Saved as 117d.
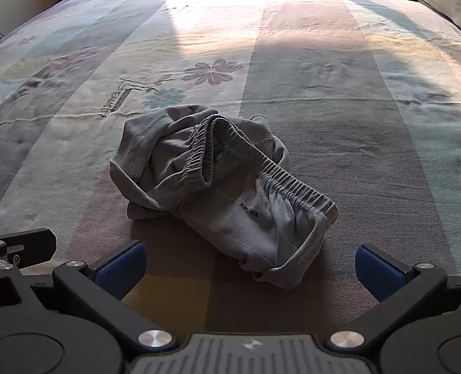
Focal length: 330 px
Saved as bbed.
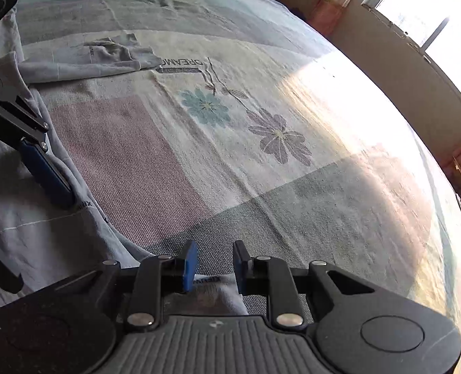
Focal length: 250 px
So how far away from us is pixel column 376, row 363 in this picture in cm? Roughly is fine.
Approximately 4 cm
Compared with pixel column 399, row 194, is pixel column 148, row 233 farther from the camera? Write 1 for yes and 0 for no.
0
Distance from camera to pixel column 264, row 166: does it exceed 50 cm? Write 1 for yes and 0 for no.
0
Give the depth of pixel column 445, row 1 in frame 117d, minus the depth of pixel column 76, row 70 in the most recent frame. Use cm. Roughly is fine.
43 cm
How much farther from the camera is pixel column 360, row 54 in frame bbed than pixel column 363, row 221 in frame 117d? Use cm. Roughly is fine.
159 cm
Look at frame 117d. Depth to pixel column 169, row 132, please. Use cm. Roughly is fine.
Approximately 35 cm
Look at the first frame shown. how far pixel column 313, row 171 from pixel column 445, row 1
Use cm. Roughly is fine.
Approximately 79 cm
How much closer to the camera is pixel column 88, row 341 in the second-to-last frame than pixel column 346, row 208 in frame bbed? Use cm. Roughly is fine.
26 cm
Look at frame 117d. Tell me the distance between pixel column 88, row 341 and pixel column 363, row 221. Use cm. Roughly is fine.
Approximately 31 cm
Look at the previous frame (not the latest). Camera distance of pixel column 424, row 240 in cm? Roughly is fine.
Approximately 29 cm
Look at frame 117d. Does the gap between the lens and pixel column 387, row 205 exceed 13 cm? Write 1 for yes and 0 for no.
1
